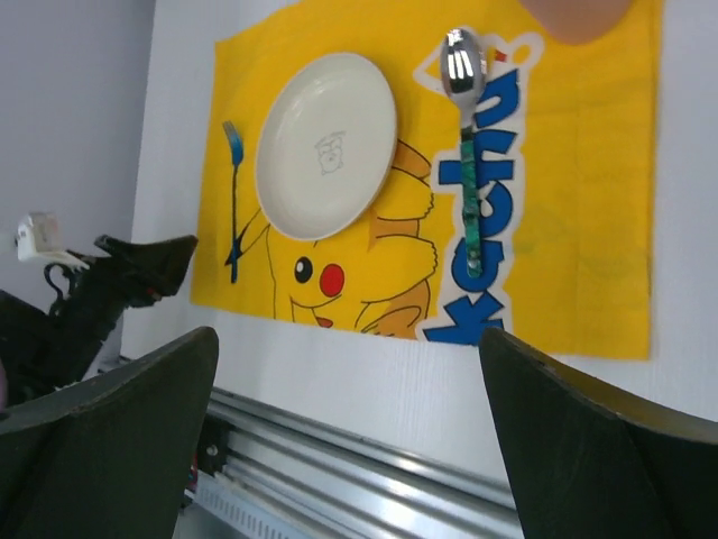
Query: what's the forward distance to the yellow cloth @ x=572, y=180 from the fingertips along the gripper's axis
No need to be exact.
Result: 18 centimeters.
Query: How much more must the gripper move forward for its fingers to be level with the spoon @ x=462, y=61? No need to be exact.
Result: 29 centimeters.
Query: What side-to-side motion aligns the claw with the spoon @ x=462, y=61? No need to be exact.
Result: Right by 9 centimeters.
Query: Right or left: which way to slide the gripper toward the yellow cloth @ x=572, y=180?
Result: Right.
